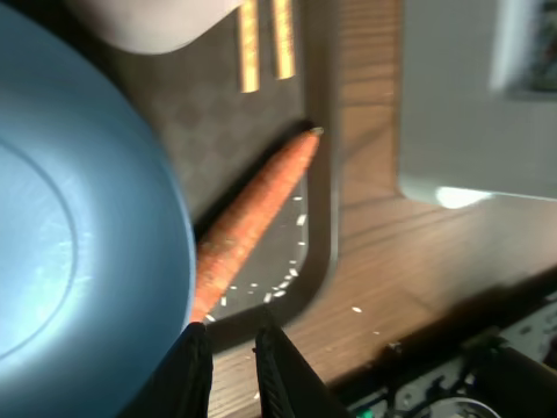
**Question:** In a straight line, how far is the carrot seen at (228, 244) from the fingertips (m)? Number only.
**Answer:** 0.093

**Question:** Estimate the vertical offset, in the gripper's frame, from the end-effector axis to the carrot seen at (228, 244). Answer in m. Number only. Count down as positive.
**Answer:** 0.025

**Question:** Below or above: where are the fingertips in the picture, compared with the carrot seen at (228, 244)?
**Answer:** below

